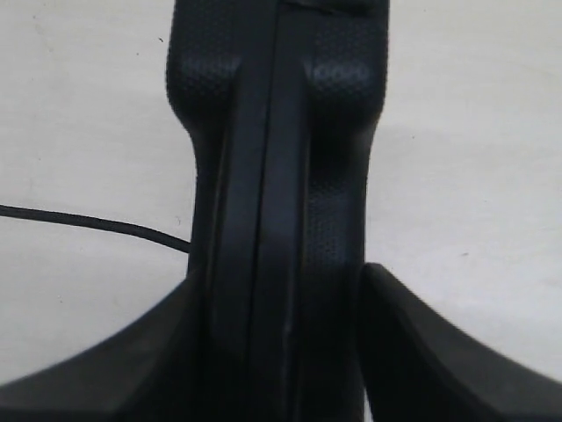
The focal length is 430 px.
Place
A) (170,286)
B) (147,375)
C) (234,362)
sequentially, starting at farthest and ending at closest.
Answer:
1. (170,286)
2. (234,362)
3. (147,375)

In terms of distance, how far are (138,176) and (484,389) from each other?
0.29 metres

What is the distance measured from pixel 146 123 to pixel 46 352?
17.2cm

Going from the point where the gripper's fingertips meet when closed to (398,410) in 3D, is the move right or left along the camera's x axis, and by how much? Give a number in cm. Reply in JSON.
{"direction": "right", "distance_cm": 2.2}

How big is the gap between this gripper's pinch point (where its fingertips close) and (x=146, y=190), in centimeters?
22.3

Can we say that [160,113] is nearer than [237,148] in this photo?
No

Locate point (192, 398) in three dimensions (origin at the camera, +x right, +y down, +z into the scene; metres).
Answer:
(-0.018, 0.042, 0.088)

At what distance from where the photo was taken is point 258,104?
0.11 m

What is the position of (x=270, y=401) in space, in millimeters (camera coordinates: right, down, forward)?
(-2, 45, 95)

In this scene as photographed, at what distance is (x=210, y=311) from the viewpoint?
0.10 m

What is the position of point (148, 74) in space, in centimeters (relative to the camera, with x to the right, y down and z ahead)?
(-10.1, -9.1, 33.6)

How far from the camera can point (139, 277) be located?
30.3 cm

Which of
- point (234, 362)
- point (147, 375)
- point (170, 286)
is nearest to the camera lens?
point (147, 375)

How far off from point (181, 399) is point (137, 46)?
1.042 feet

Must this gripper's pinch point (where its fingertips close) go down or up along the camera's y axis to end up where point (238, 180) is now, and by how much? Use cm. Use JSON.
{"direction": "up", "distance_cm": 3.7}

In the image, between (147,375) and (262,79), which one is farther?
(262,79)

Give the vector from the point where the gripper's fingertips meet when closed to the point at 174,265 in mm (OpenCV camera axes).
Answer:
(-76, 17, 185)

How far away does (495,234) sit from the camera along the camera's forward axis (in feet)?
1.01

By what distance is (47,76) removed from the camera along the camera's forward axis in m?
0.34

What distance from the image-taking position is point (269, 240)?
0.334 ft

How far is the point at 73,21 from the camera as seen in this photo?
1.135 ft

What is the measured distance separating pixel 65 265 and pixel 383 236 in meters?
0.22

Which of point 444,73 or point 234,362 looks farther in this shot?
point 444,73

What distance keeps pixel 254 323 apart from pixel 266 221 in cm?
2.3

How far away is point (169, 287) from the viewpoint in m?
0.30

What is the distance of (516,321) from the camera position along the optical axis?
0.29 metres
